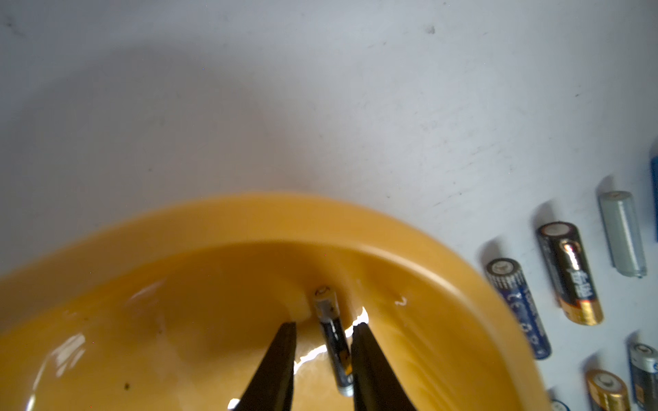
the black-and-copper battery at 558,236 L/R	right
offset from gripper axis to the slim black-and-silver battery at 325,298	left by 0 mm; up by 13 mm
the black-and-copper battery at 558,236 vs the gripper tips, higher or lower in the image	higher
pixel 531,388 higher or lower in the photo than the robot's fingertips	lower
